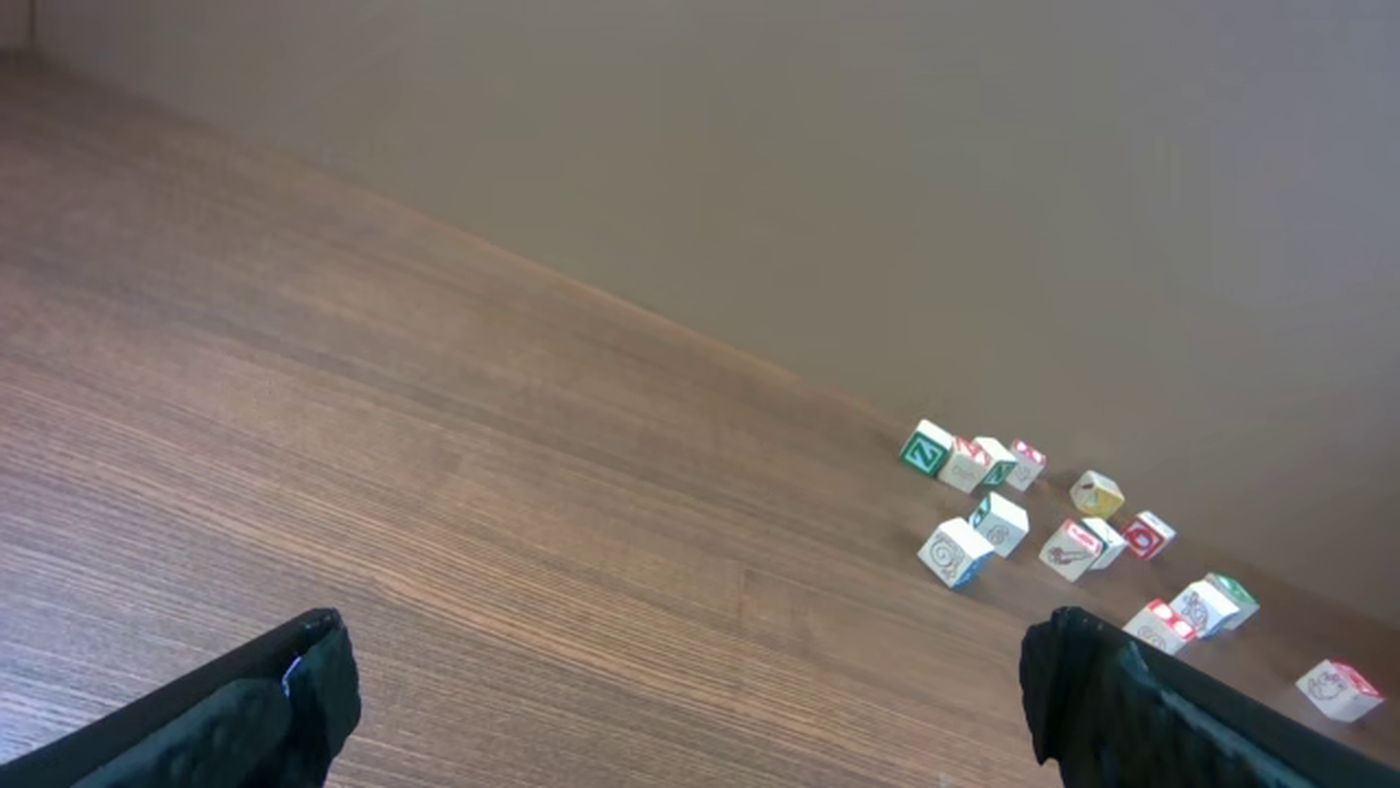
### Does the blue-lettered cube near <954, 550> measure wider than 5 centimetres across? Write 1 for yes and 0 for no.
0

